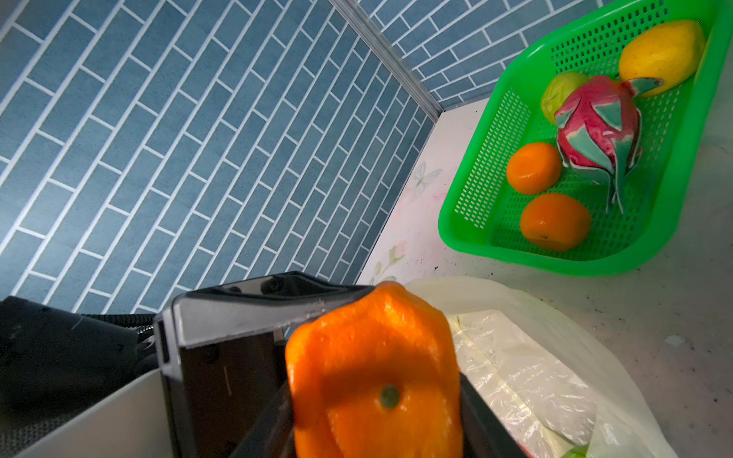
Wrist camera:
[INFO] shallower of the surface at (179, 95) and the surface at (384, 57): the surface at (179, 95)
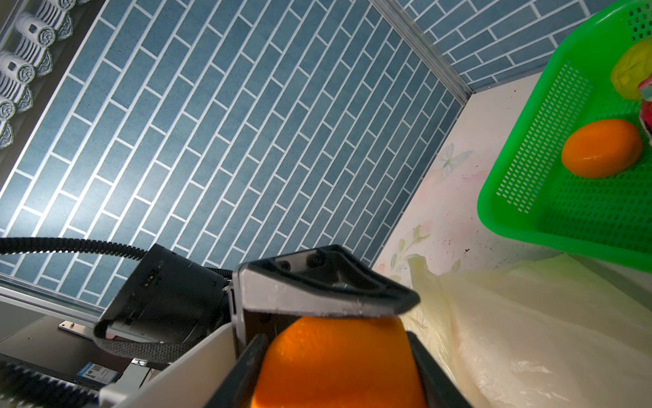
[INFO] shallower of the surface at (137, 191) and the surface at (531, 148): the surface at (531, 148)
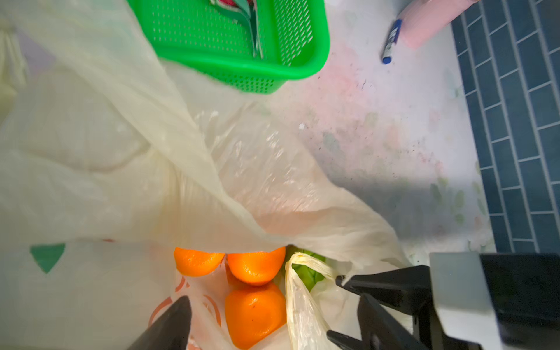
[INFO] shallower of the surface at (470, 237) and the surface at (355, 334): the surface at (355, 334)
